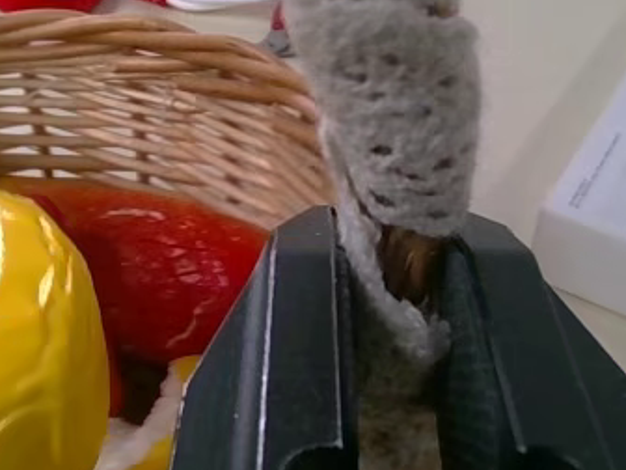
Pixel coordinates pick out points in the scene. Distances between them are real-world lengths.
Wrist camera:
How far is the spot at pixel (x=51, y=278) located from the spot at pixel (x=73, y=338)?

~1.1cm.

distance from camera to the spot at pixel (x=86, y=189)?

~21.4cm.

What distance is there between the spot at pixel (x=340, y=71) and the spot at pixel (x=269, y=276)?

~2.1cm.

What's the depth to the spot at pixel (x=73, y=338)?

~11.9cm.

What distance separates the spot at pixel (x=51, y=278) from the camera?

~12.1cm.

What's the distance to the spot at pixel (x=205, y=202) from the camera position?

~21.7cm.

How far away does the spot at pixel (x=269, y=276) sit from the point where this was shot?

~7.2cm.

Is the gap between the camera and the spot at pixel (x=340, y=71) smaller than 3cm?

No.

